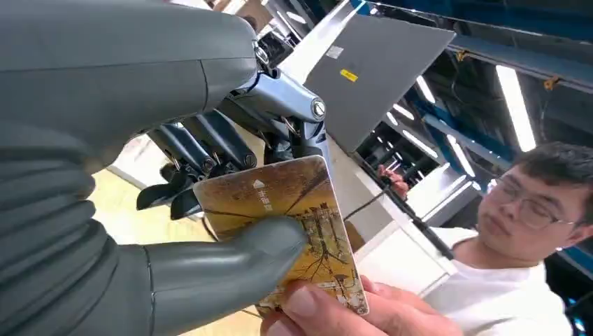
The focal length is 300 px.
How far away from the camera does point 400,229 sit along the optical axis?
1.383 feet

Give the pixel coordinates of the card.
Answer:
[288,192]
